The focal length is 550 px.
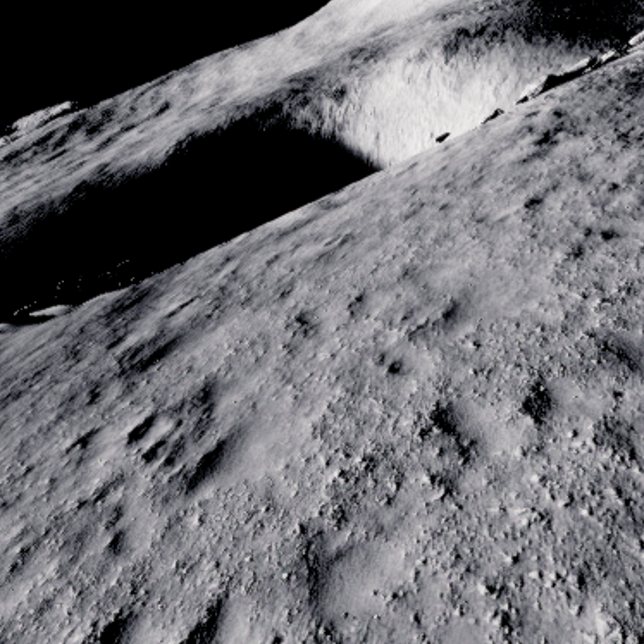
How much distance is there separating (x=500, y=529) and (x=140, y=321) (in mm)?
9967

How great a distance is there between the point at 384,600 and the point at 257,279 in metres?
8.54

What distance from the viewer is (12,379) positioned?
12464 mm

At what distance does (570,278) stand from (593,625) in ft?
16.7

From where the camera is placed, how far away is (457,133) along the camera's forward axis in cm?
7334

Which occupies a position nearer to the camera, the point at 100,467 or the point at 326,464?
the point at 326,464

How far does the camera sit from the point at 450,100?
76925 mm

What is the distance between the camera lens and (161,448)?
7953 millimetres

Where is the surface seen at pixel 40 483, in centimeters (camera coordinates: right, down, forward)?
(-428, 243, 827)

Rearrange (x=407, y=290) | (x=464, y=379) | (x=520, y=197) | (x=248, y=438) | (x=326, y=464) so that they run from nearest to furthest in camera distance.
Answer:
1. (x=326, y=464)
2. (x=464, y=379)
3. (x=248, y=438)
4. (x=407, y=290)
5. (x=520, y=197)

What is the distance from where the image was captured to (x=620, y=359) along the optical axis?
20.7 ft

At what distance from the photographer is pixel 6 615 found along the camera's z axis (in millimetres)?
6167

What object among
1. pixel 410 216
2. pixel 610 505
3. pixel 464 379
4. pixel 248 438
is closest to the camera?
pixel 610 505

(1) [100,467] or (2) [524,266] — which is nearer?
(1) [100,467]

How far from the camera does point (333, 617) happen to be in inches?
191

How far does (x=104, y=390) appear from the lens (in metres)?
10.3

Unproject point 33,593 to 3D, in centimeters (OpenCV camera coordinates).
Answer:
(-332, 311, 632)

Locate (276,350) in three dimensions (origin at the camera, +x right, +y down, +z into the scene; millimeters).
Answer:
(-784, 465, 9266)

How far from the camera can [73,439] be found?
9.06 m

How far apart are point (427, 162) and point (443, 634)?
554 inches

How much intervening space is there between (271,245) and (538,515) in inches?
421

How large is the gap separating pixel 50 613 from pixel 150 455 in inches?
92.2

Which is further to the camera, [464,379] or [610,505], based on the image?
[464,379]
